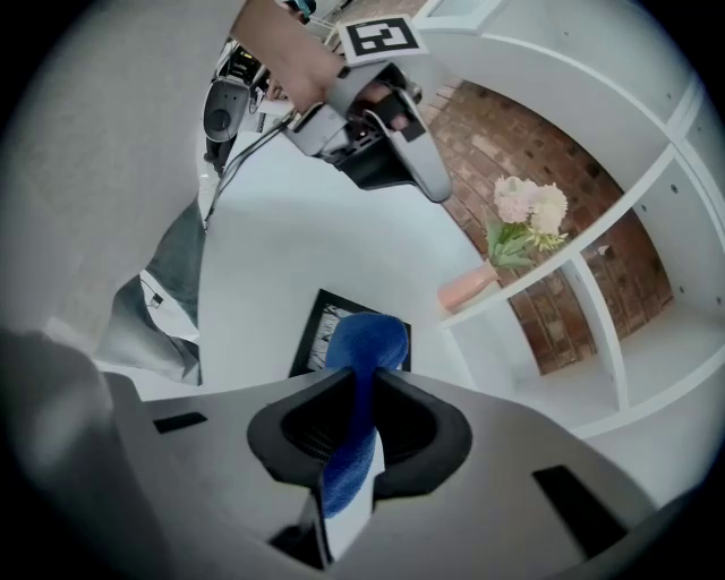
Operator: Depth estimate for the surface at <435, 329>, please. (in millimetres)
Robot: About 306 mm.
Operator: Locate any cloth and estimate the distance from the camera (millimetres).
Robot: <358, 390>, 100 mm
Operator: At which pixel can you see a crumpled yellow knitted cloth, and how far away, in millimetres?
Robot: Not in view.
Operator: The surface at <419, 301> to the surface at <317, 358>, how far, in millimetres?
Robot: About 222 mm.
